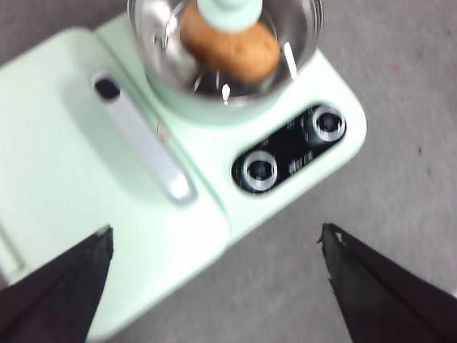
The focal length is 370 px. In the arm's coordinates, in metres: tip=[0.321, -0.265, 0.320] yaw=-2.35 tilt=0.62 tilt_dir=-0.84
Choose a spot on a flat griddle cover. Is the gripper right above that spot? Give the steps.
Flat griddle cover: at (27, 165)
Where the gripper would land: (210, 242)
Error right in the image ≈ -0.161 m
Error up in the image ≈ 0.067 m
Image right, in the arm's axes = (cos(yaw), sin(yaw)) = (cos(-2.35), sin(-2.35)) = (-0.703, -0.711)
Image up, in the arm's axes = (-sin(yaw), cos(yaw)) = (0.711, -0.703)
Move = error right · image right + error up · image up = -0.161 · (-0.703, -0.711) + 0.067 · (0.711, -0.703) = (0.161, 0.067) m
Target = tip + move = (0.321, -0.265) + (0.161, 0.067) = (0.482, -0.198) m
Length of the move = √(0.161² + 0.067²) = 0.174 m
Lined up (within 0.02 m)? 0.174 ≥ 0.02, so no
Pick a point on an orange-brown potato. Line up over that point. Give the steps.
Orange-brown potato: at (237, 50)
Where the gripper would land: (210, 242)
Error right in the image ≈ 0.021 m
Error up in the image ≈ 0.151 m
Image right, in the arm's axes = (cos(yaw), sin(yaw)) = (cos(-2.35), sin(-2.35)) = (-0.703, -0.711)
Image up, in the arm's axes = (-sin(yaw), cos(yaw)) = (0.711, -0.703)
Move = error right · image right + error up · image up = 0.021 · (-0.703, -0.711) + 0.151 · (0.711, -0.703) = (0.093, -0.121) m
Target = tip + move = (0.321, -0.265) + (0.093, -0.121) = (0.414, -0.386) m
Length of the move = √(0.093² + (-0.121)²) = 0.153 m
Lined up already (within 0.02 m)? 0.153 ≥ 0.02, so no
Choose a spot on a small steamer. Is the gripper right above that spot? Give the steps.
Small steamer: at (197, 100)
Where the gripper would land: (210, 242)
Error right in the image ≈ -0.011 m
Error up in the image ≈ 0.108 m
Image right, in the arm's axes = (cos(yaw), sin(yaw)) = (cos(-2.35), sin(-2.35)) = (-0.703, -0.711)
Image up, in the arm's axes = (-sin(yaw), cos(yaw)) = (0.711, -0.703)
Move = error right · image right + error up · image up = -0.011 · (-0.703, -0.711) + 0.108 · (0.711, -0.703) = (0.085, -0.068) m
Target = tip + move = (0.321, -0.265) + (0.085, -0.068) = (0.406, -0.333) m
Length of the move = √(0.085² + (-0.068)²) = 0.109 m
Lined up (within 0.02 m)? 0.109 ≥ 0.02, so no
